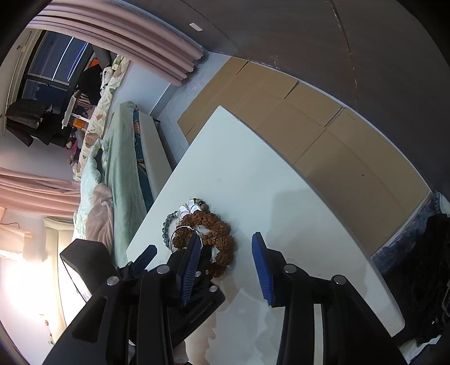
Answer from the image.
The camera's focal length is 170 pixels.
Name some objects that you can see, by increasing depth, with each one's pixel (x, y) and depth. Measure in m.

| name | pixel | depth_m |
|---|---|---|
| cardboard sheet | [367, 183] | 0.418 |
| brown blanket | [99, 227] | 0.551 |
| green bedspread | [121, 173] | 0.651 |
| bed | [123, 166] | 0.692 |
| black fabric | [98, 157] | 0.817 |

